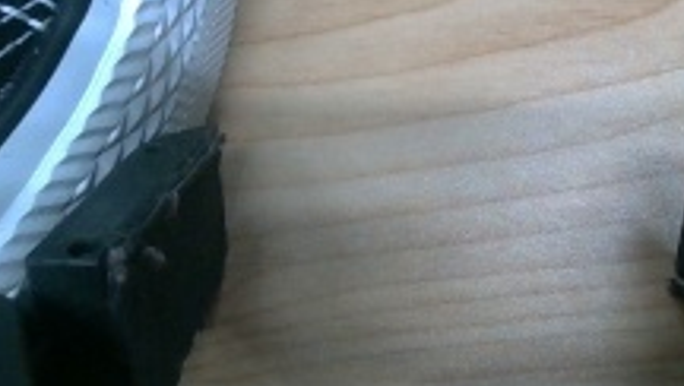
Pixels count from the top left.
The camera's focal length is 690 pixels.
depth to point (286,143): 11.8 centimetres
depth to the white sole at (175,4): 10.1 centimetres
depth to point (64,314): 6.3 centimetres
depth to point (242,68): 12.4 centimetres
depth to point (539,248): 10.8 centimetres
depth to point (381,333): 10.4 centimetres
